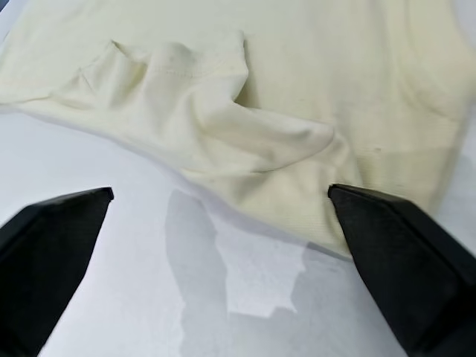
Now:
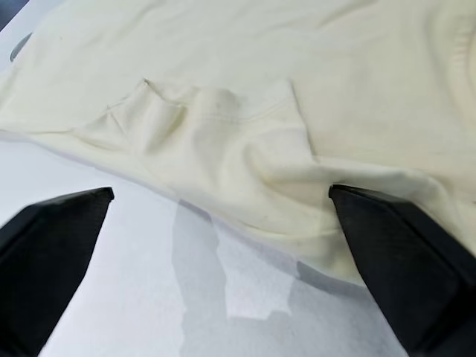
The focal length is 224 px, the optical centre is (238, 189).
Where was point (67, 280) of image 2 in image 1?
on the gripper
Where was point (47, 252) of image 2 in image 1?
on the gripper
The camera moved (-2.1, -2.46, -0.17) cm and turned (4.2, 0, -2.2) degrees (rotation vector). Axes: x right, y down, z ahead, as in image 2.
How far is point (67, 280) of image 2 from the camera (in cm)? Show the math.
In image 1: it moves with the camera, so can't triangulate
Depth by eye: about 7.1 cm
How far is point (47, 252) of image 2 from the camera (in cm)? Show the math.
In image 1: it moves with the camera, so can't triangulate
Depth by eye: about 6.4 cm
